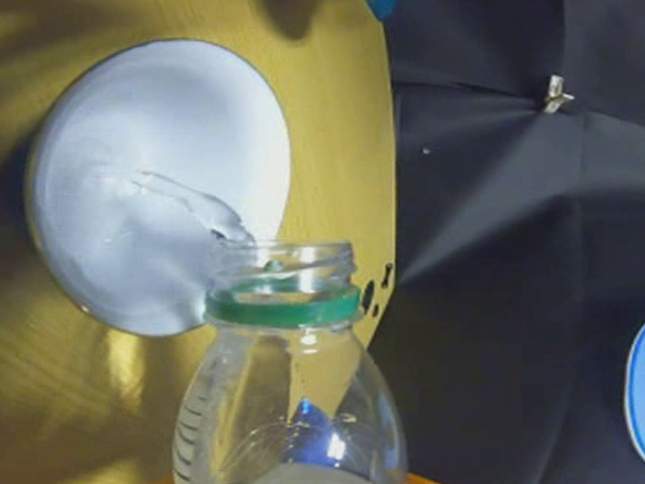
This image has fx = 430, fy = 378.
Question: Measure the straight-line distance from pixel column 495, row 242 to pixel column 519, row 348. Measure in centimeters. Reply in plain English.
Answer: The real-world distance between pixel column 495, row 242 and pixel column 519, row 348 is approximately 17.3 cm.

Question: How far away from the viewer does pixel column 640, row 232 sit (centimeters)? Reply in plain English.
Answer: The camera is separated from pixel column 640, row 232 by 45.7 cm.

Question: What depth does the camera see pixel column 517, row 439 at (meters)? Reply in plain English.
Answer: Pixel column 517, row 439 appears at a camera distance of 0.426 m.

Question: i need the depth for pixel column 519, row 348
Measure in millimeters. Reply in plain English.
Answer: From the lens, pixel column 519, row 348 is about 481 mm away.

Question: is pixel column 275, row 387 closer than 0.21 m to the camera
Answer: Yes

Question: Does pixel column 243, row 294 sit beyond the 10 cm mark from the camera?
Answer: No

